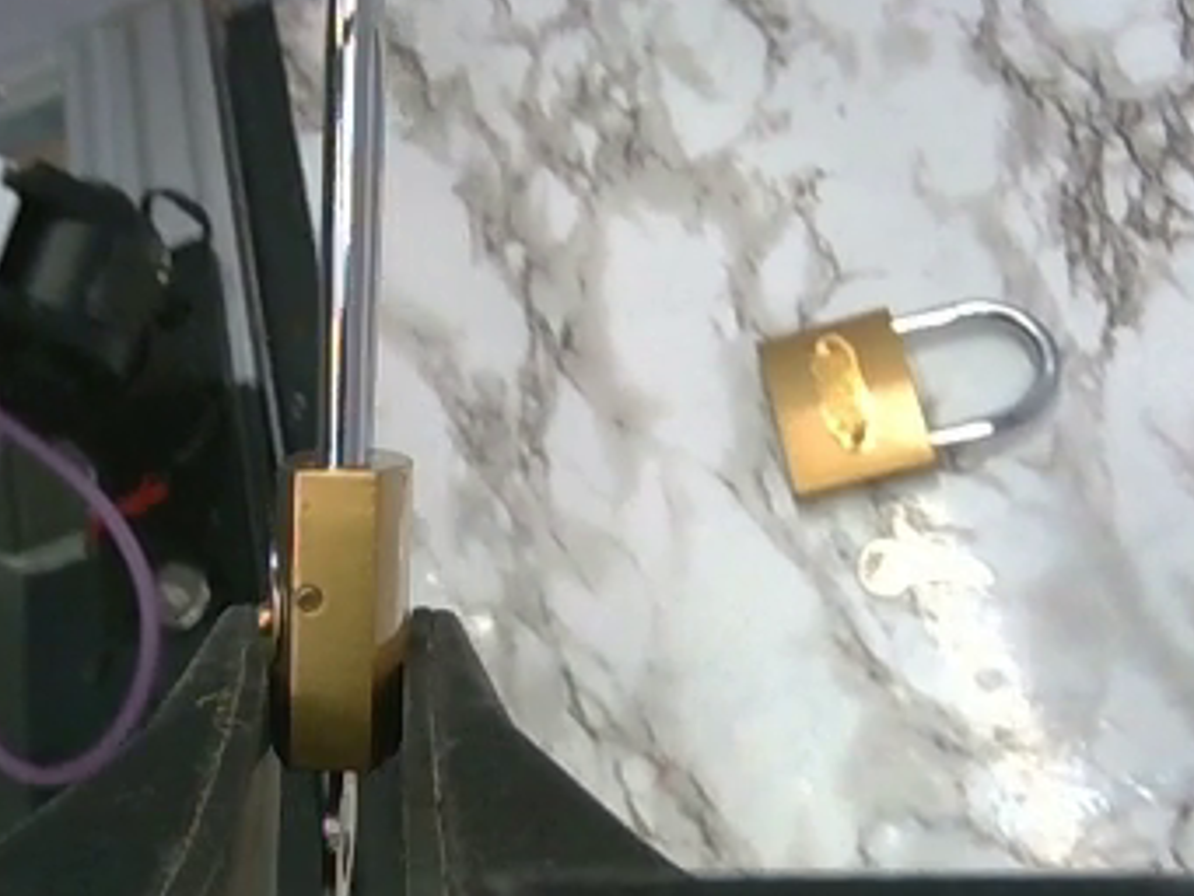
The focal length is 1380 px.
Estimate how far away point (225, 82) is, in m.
0.732
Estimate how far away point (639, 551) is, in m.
0.519
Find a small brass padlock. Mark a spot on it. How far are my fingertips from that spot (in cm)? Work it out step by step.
Where the fingertips would meet: at (352, 637), depth: about 14.9 cm
Small brass padlock: at (838, 379), depth: about 50.2 cm
Ahead = object depth - fingertip depth = 50.2 - 14.9 = 35.3 cm
Right of the fingertips: about 16.3 cm
Down from the fingertips: about -4.7 cm
Straight-line distance = sqrt(ahead^2 + right^2 + down^2) = sqrt(35.3^2 + 16.3^2 + (-4.7)^2) = 39.2 cm
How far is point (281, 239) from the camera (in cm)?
66.2
